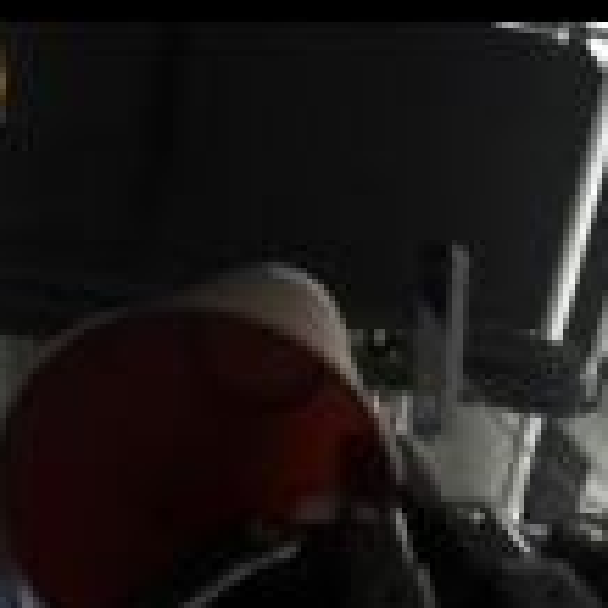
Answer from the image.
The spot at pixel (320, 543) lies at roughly eleven centimetres from the camera.
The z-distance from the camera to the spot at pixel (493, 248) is one hundred twenty-three centimetres.
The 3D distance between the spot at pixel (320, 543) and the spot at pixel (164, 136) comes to one hundred thirteen centimetres.
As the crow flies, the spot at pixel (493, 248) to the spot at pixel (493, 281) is six centimetres.
